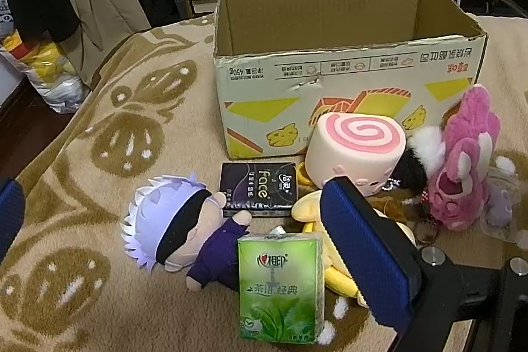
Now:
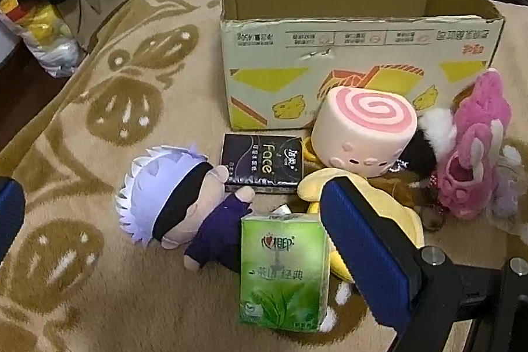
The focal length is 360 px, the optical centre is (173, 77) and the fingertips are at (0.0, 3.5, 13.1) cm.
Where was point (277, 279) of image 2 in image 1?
[273, 295]
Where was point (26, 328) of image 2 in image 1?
[37, 350]
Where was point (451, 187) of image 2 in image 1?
[442, 200]
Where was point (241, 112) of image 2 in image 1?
[237, 141]
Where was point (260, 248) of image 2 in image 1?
[256, 266]
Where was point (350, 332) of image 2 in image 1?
[349, 344]
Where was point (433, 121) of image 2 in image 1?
[422, 139]
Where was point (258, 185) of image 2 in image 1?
[255, 209]
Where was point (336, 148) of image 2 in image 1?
[328, 171]
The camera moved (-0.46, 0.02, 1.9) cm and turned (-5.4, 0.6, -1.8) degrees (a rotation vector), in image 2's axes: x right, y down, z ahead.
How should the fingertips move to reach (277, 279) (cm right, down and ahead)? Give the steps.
Same point in image 1: (273, 295)
Lens distortion: too large to triangulate
Depth ≈ 17.7 cm
Right of the camera ≈ 6.0 cm
Down from the camera ≈ 11.6 cm
Offset = (right, down, depth) - fingertips = (6.0, 11.6, 17.7) - (0.0, 3.5, 13.1) = (6.0, 8.1, 4.6) cm
Would closing now pinch that exact spot? no
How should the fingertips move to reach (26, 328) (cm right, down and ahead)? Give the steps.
Same point in image 1: (37, 350)
Lens distortion: too large to triangulate
Depth ≈ 21.3 cm
Right of the camera ≈ -11.5 cm
Down from the camera ≈ 19.6 cm
Offset = (right, down, depth) - fingertips = (-11.5, 19.6, 21.3) - (0.0, 3.5, 13.1) = (-11.5, 16.1, 8.2) cm
Would closing now pinch that exact spot? no
